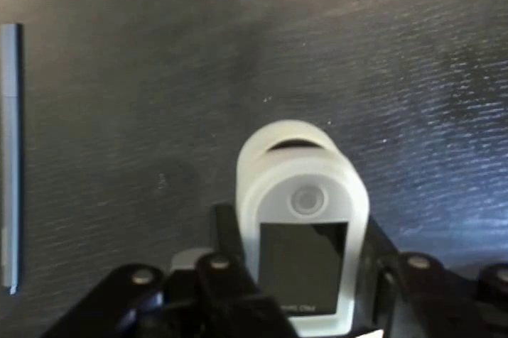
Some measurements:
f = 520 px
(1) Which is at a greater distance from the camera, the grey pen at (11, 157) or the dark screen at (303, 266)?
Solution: The grey pen.
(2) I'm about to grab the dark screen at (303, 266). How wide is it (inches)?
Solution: 0.9 inches.
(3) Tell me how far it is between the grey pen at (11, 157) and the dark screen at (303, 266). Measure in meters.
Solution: 0.203 meters.
